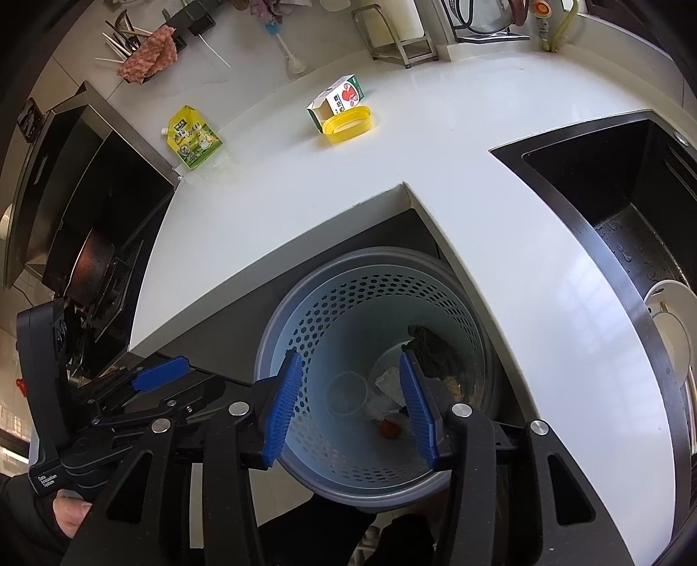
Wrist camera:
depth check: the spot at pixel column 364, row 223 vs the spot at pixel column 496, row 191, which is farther The spot at pixel column 364, row 223.
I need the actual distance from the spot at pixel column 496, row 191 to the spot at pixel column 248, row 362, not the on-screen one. Approximately 50.0 cm.
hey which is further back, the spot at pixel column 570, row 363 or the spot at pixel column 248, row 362 The spot at pixel column 248, row 362.
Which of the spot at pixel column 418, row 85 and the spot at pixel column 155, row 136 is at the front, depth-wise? The spot at pixel column 418, row 85.
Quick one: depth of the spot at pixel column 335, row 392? Approximately 41.9 cm.
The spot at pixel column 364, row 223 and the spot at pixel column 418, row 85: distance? Approximately 30.1 cm.
